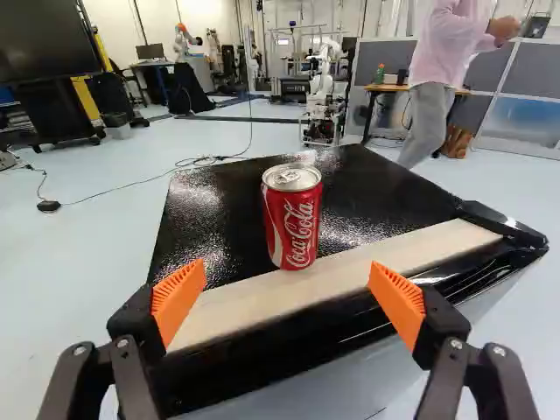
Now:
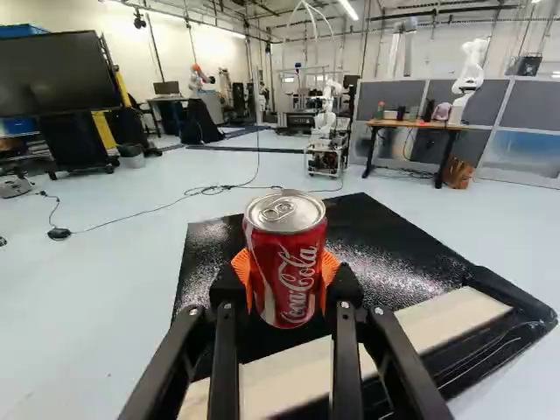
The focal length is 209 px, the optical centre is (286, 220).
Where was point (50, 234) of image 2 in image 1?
[39, 206]
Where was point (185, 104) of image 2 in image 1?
[170, 69]
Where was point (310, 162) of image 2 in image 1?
[305, 131]
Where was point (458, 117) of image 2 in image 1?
[459, 81]
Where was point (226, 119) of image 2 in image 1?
[216, 87]
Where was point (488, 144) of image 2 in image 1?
[489, 112]
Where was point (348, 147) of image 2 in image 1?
[345, 115]
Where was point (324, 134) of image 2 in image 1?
[320, 100]
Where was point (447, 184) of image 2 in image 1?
[444, 153]
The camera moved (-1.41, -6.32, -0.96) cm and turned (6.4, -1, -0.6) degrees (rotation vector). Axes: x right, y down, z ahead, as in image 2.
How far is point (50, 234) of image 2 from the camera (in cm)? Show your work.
Same point in image 1: (39, 206)
Lens distortion: too large to triangulate
Depth ≈ 180.1 cm
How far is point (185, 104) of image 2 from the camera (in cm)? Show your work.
Same point in image 1: (170, 69)
Lens distortion: small
Without the rotation = (170, 69) rotated by (-6.4, 1, 0.6) degrees = (184, 102)
Disparity in y = 102 - 104 = -2 px, too small to triangulate
Depth ≈ 560.5 cm
